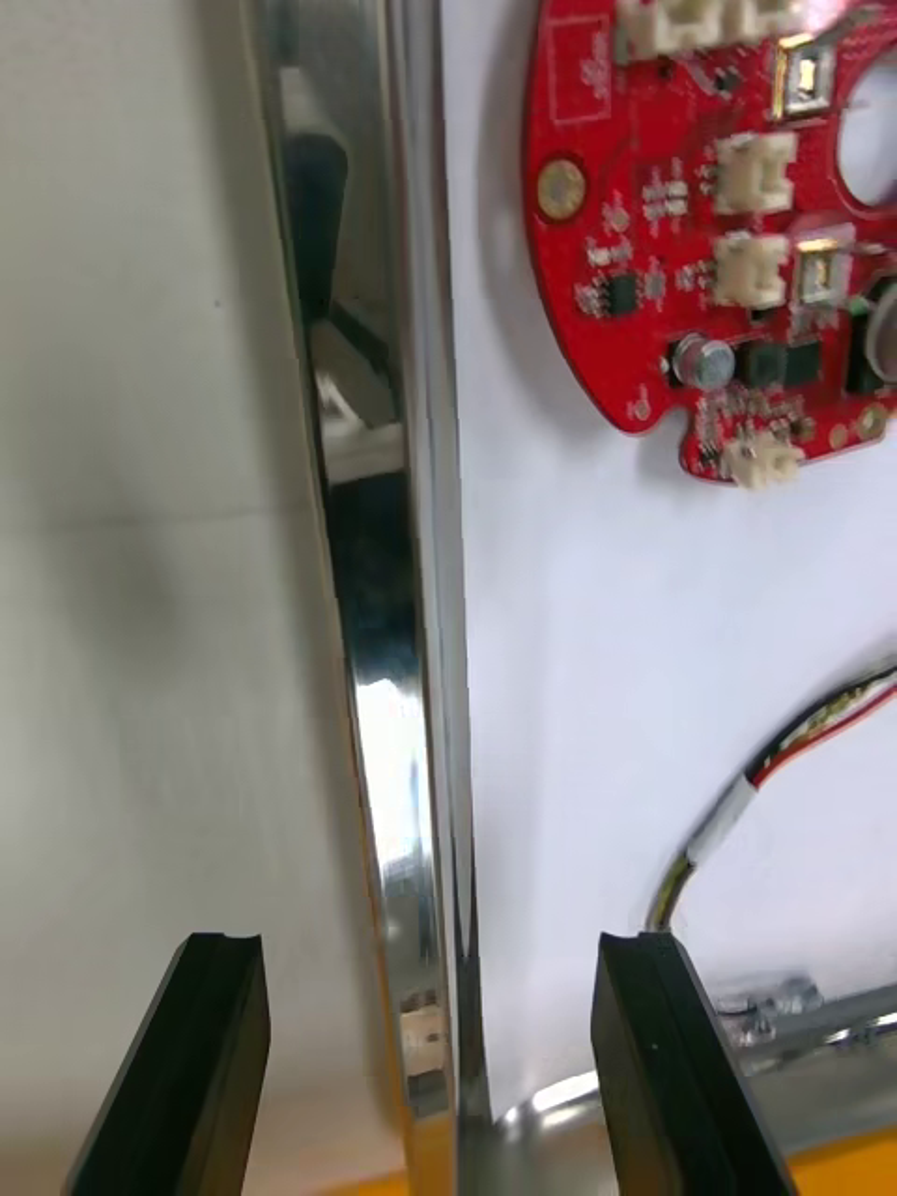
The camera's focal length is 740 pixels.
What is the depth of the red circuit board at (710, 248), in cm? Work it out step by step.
Actual size: about 5.7 cm
Endpoints: (710, 49), (710, 479)
Size in the image = 479 - 49 = 430 px
Distance from the camera = focal length * actual size / size in the image = 740 * 5.7 / 430 = 9.8 cm
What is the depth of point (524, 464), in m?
0.120
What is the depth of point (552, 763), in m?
0.152
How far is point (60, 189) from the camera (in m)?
0.088
